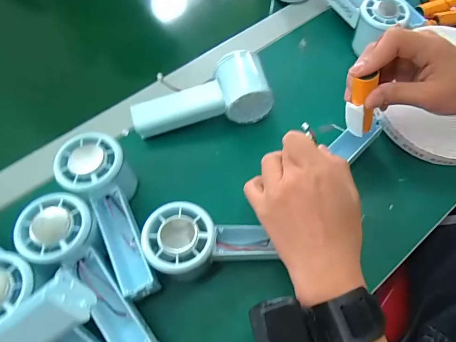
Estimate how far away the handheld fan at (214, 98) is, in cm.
37.6
